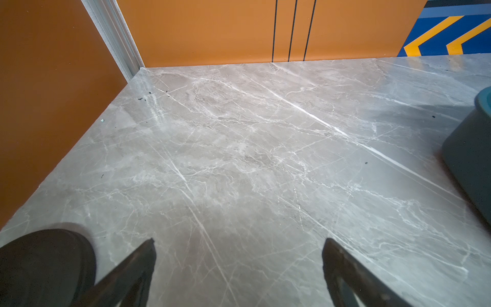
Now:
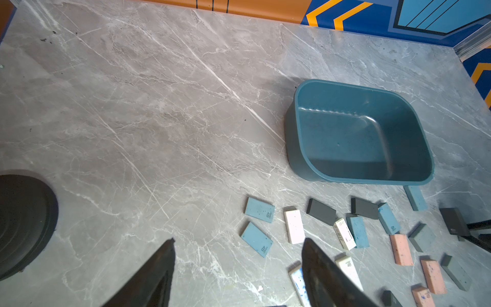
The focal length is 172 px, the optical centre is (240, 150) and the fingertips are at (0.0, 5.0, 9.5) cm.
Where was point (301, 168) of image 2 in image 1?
out of view
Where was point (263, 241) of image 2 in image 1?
out of view
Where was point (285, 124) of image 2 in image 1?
[445, 169]
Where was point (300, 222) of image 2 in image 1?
out of view
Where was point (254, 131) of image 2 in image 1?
[390, 179]
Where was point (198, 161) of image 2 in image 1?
[302, 227]
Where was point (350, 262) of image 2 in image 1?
out of view
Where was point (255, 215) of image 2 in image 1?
out of view
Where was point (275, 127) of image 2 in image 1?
[426, 173]
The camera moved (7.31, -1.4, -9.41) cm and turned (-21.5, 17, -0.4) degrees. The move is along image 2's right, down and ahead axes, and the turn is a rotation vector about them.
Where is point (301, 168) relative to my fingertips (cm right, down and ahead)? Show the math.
Match in image 1: out of view, so can't triangulate
Depth by eye: about 26.5 cm
Right of the camera: about 9.4 cm
Down from the camera: about 2.6 cm
Offset = (right, down, depth) - fingertips = (9.4, 2.6, 26.5) - (0.0, 5.0, 9.5) = (9.4, -2.4, 17.0) cm
Between the fingers? no
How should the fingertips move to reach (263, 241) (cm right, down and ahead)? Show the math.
Match in image 1: out of view, so can't triangulate
Depth by eye: about 24.9 cm
Right of the camera: about 3.4 cm
Down from the camera: about 12.3 cm
Offset = (right, down, depth) - fingertips = (3.4, 12.3, 24.9) - (0.0, 5.0, 9.5) = (3.4, 7.3, 15.4) cm
Between the fingers? no
